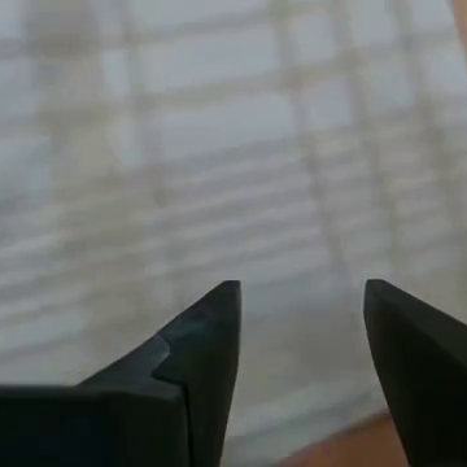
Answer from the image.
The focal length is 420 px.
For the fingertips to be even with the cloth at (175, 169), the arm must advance 0.032 metres.
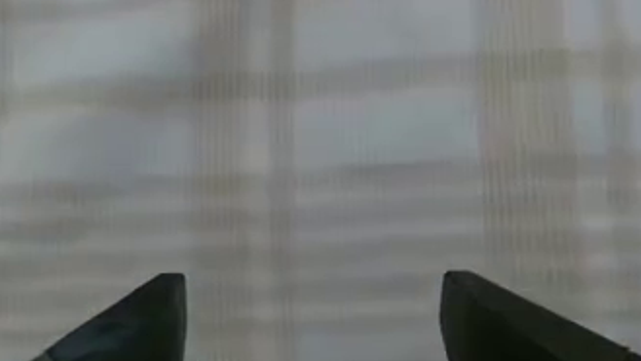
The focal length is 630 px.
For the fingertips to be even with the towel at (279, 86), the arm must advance 0.046 metres.
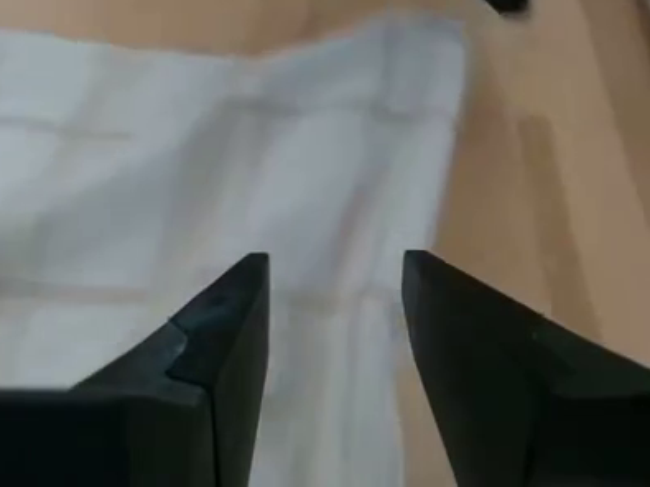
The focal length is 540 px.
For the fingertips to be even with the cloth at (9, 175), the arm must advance 0.104 metres.
